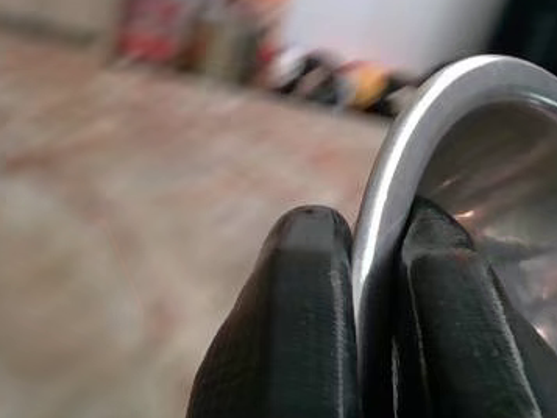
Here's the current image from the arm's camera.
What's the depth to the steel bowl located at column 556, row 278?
That's 16.5 centimeters.
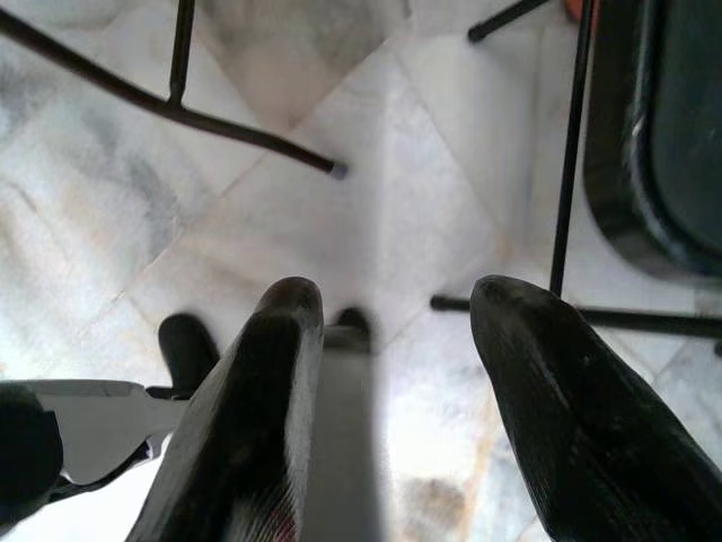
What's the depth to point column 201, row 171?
That's 67.0 centimeters.
